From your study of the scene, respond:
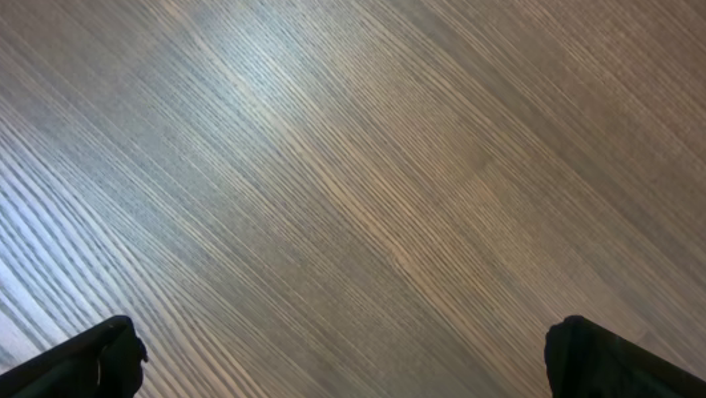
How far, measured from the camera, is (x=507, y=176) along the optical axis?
11.69 inches

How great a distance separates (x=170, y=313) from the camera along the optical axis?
29.3 centimetres

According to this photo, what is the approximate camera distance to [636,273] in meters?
0.301

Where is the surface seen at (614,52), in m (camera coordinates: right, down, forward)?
(0.183, -0.102, 0.298)

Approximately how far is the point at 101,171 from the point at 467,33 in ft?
0.877

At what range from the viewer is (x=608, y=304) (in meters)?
0.301

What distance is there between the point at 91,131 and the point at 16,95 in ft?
0.186

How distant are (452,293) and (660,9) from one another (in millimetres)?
247

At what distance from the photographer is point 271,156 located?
29.3 cm

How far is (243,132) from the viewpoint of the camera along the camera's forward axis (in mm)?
292

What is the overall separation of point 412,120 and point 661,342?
0.233 meters

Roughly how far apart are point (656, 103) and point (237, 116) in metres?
0.292

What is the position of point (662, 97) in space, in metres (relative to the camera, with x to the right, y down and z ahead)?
(0.218, -0.071, 0.299)

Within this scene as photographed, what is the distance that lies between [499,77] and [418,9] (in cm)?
7.3

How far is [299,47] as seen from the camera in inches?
11.52

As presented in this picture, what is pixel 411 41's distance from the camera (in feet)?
0.966

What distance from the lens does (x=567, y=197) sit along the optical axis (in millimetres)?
298

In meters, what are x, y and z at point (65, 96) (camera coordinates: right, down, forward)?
(-0.196, -0.070, 0.289)
